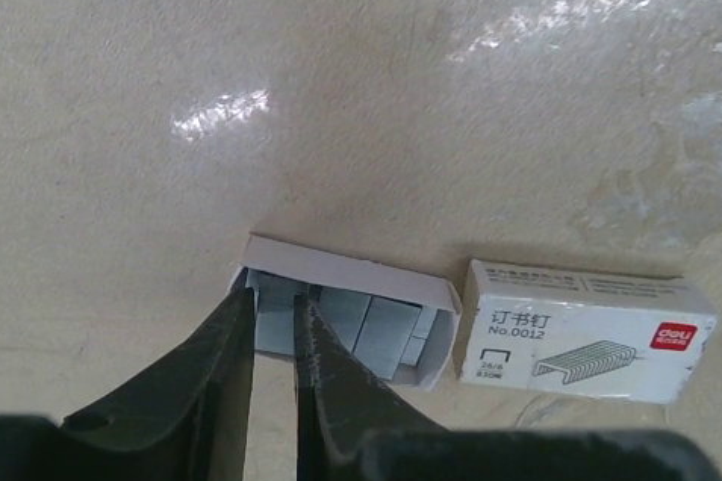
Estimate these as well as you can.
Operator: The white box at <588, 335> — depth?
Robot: 5.5 in from the camera.
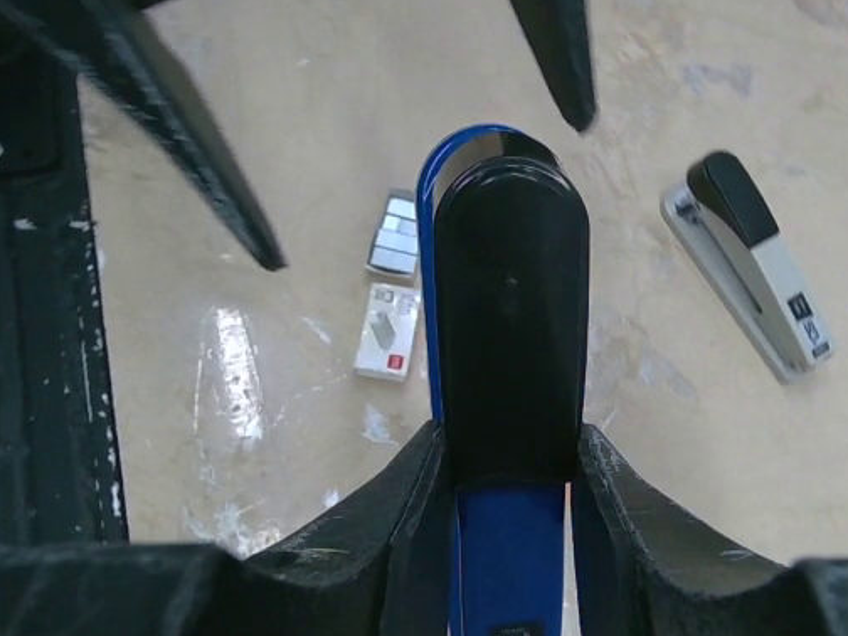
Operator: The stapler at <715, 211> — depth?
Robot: 16.0 in from the camera.
